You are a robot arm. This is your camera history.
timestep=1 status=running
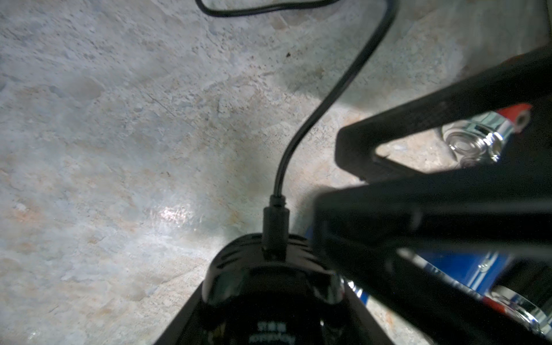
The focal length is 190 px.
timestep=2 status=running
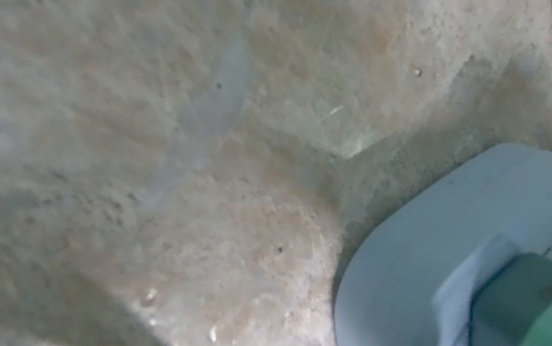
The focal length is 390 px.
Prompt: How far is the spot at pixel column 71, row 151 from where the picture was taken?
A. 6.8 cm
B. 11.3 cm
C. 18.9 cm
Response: A

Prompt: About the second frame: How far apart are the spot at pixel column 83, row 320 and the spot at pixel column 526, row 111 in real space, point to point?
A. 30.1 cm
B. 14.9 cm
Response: B

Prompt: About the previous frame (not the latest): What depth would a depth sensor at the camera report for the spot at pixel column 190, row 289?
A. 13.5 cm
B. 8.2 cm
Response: A

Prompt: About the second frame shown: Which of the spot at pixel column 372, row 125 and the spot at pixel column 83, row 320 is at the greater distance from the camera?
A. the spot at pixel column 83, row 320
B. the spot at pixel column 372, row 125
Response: B

